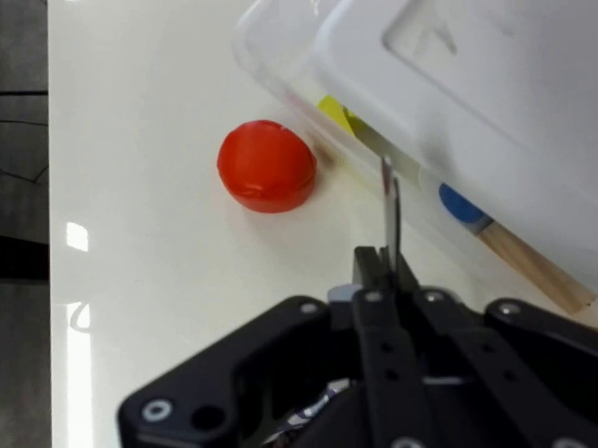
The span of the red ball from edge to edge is six centimetres.
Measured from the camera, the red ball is twenty-six centimetres away.
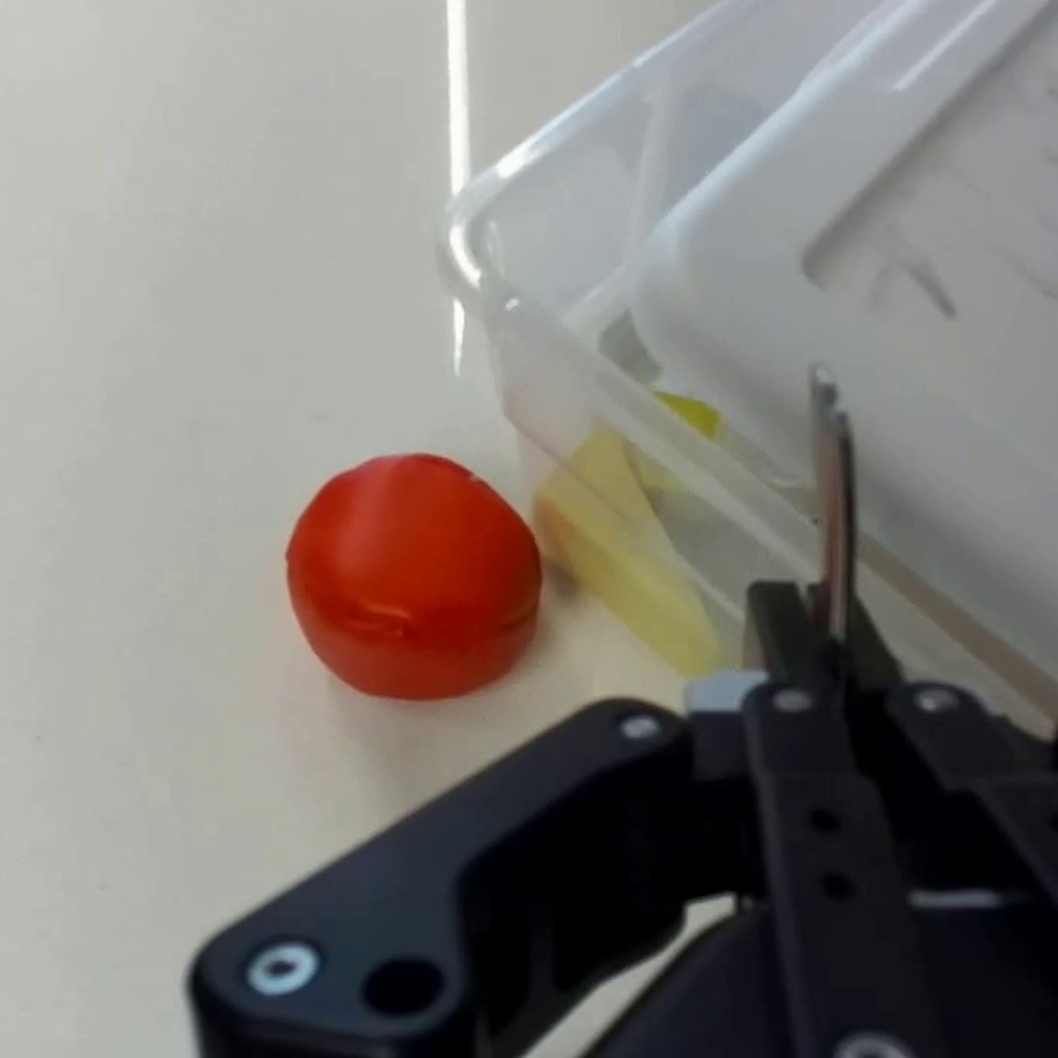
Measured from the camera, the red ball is twenty-three centimetres away.
